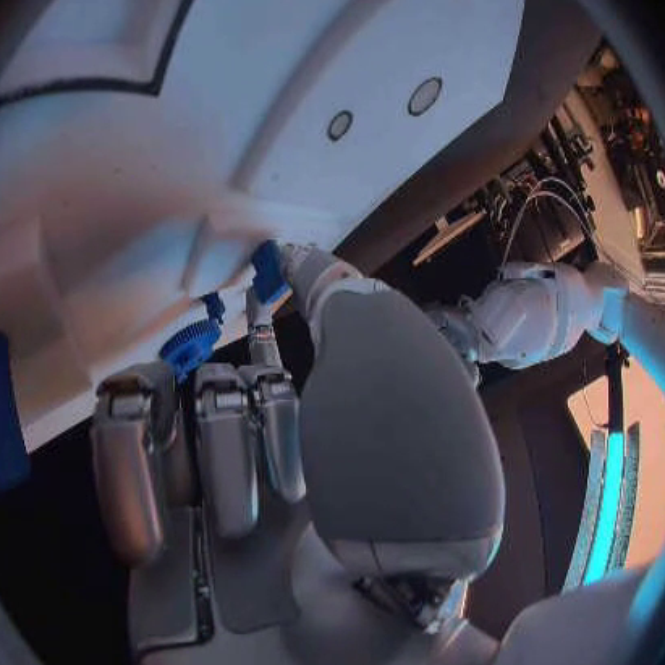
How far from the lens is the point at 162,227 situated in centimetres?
6.6

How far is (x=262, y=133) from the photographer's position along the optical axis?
63 millimetres

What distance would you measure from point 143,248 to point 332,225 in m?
0.13

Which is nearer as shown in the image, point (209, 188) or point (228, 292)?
point (209, 188)

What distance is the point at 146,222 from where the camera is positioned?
2.29 inches

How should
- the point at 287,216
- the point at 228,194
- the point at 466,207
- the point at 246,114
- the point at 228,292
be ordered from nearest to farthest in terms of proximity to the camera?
the point at 246,114 → the point at 228,194 → the point at 287,216 → the point at 228,292 → the point at 466,207

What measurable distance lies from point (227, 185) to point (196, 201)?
1.3cm

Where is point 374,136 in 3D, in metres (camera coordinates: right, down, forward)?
(0.023, -0.079, 0.093)

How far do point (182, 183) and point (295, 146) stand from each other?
43 mm

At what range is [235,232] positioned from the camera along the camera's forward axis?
9.6 cm

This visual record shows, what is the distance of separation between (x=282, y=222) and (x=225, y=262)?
1.46 inches

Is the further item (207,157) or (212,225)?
(212,225)

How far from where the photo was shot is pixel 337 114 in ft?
0.22

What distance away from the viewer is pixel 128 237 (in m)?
0.06

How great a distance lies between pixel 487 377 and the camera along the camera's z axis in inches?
95.57

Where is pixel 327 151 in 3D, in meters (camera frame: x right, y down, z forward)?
(-0.001, -0.065, 0.085)

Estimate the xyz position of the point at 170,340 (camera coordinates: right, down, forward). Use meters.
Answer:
(-0.133, 0.004, 0.148)

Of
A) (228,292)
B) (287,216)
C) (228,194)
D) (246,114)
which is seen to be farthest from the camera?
(228,292)

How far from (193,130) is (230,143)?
16mm

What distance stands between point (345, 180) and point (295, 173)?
41 millimetres

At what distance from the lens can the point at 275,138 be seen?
0.210 feet

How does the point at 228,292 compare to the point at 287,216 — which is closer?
the point at 287,216

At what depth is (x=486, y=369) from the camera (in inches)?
96.50
